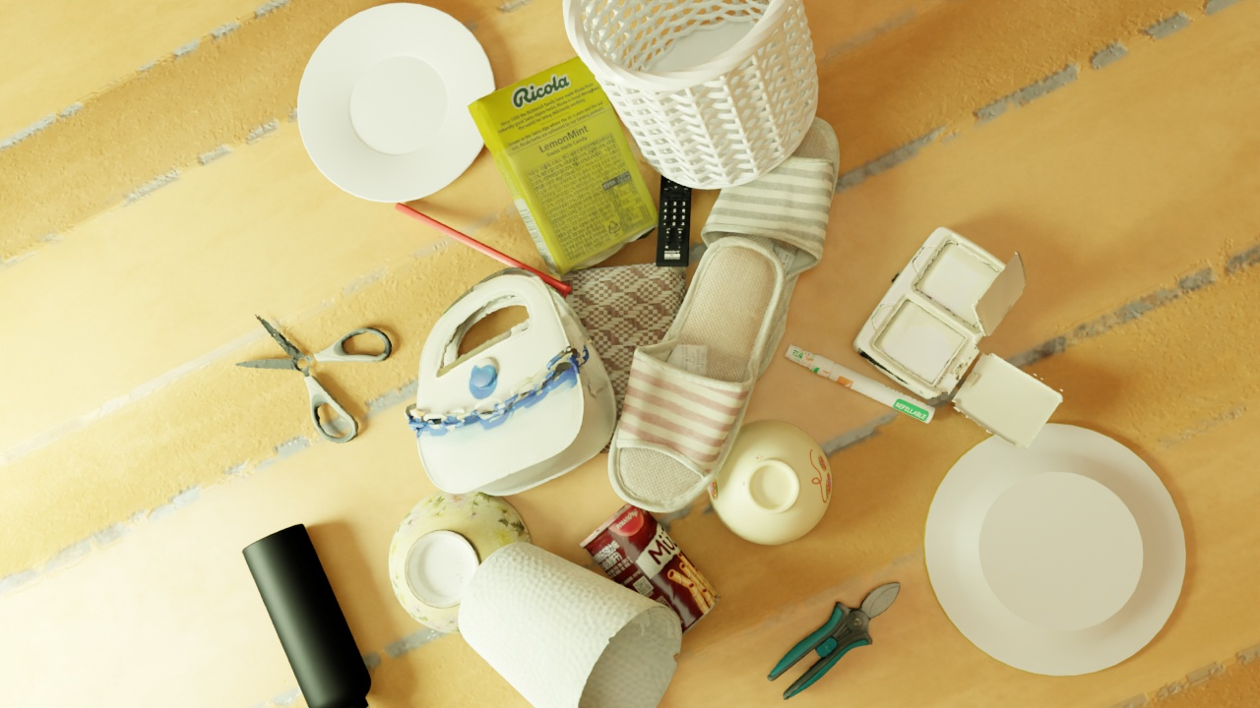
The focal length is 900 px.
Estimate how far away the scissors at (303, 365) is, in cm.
91.3
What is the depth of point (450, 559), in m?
0.826
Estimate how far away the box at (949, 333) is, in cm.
80.2
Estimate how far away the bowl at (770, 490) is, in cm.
82.5
